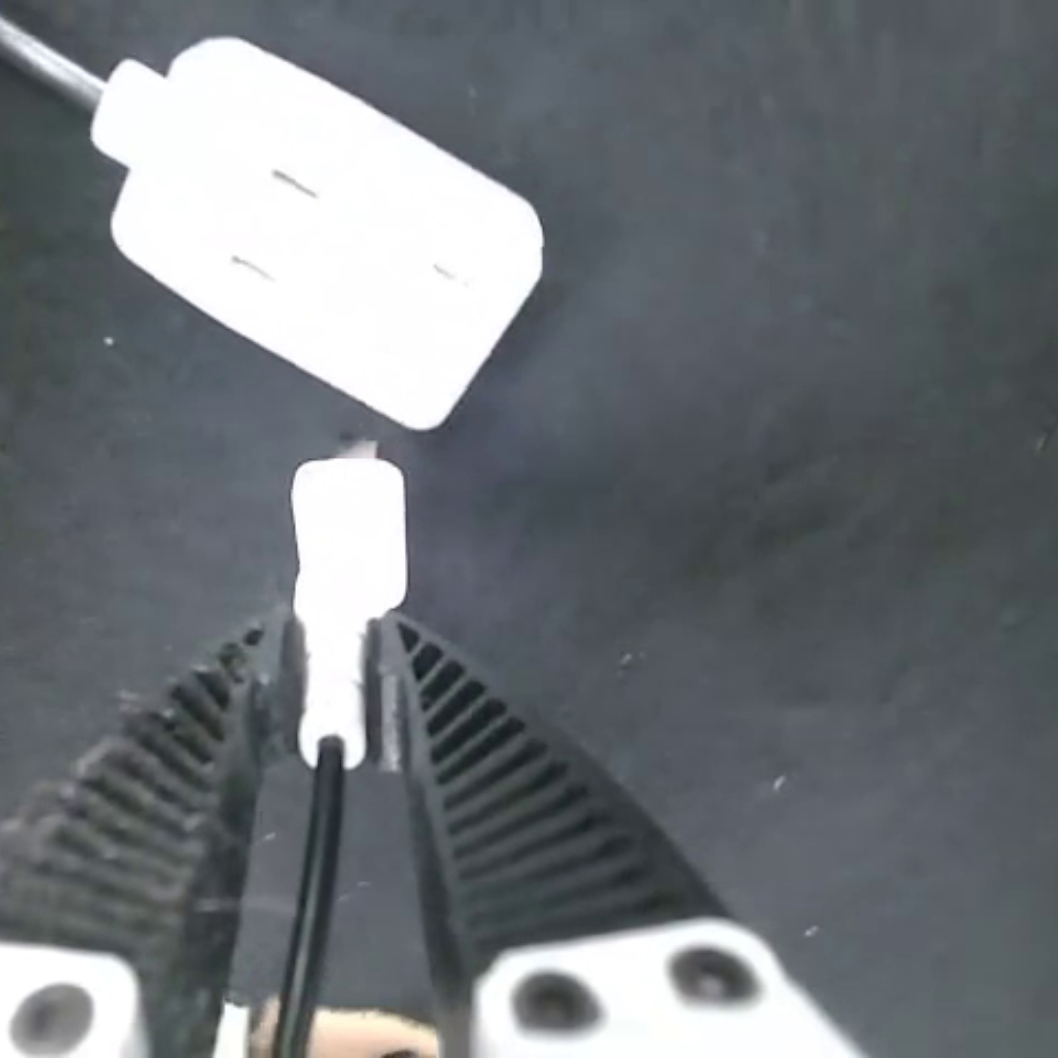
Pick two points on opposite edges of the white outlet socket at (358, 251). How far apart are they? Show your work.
Real size ≈ 5.7 cm
Edge pixels: (102, 98), (499, 336)
Apparent size = √((499 − 102)² + (336 − 98)²) = 463 px
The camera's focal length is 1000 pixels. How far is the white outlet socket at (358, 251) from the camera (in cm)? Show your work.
Distance from the camera = focal length × real size ÷ apparent size = 1000 × 5.7 ÷ 463 = 12.3 cm
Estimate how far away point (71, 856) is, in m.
0.087
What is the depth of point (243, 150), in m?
0.118
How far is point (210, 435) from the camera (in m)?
0.157
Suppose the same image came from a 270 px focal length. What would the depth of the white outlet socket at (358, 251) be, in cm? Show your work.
Distance from the camera = focal length × real size ÷ apparent size = 270 × 5.7 ÷ 463 = 3.3 cm
